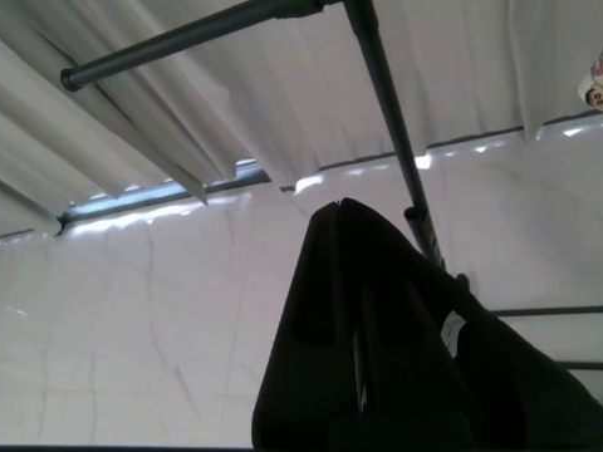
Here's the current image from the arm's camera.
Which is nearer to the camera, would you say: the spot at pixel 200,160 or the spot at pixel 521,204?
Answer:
The spot at pixel 521,204
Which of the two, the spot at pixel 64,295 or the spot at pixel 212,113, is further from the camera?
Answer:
The spot at pixel 64,295
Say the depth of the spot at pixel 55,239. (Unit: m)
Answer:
About 2.30 meters
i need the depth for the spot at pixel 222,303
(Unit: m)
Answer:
About 1.63 meters
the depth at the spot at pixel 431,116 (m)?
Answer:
About 1.49 meters
